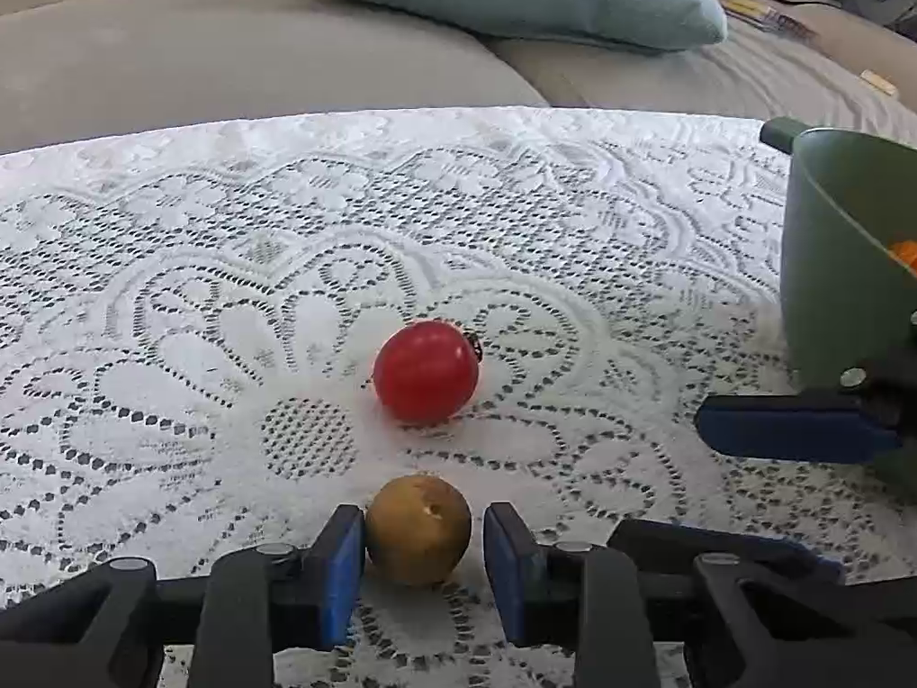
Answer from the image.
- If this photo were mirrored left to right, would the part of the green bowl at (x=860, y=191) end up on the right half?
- No
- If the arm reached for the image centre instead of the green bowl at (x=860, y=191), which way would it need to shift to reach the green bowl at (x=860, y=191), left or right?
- Right
